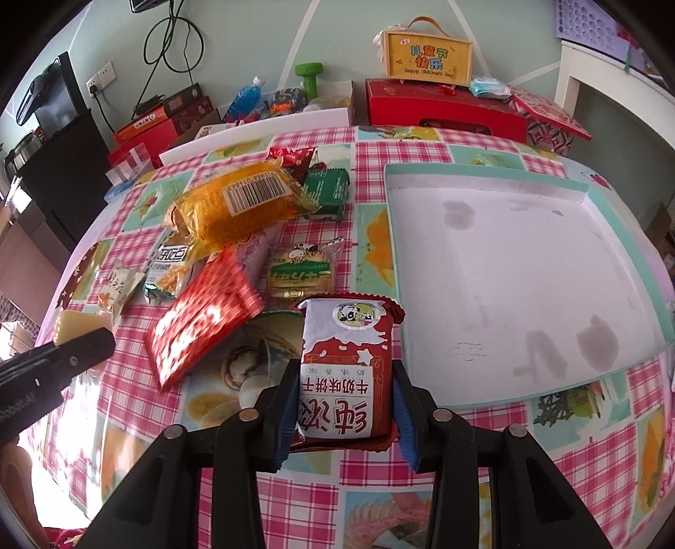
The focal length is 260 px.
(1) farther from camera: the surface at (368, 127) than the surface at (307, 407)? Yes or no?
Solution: yes
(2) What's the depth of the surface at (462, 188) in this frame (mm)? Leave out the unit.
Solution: 254
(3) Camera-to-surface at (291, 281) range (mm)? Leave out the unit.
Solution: 185
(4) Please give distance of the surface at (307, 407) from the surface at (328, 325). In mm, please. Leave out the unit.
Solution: 37
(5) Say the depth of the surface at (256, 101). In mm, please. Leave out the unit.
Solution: 518
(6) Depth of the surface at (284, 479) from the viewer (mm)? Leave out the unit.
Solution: 130
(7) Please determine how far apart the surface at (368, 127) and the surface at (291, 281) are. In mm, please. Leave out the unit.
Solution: 299
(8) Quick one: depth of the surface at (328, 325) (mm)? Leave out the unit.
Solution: 115
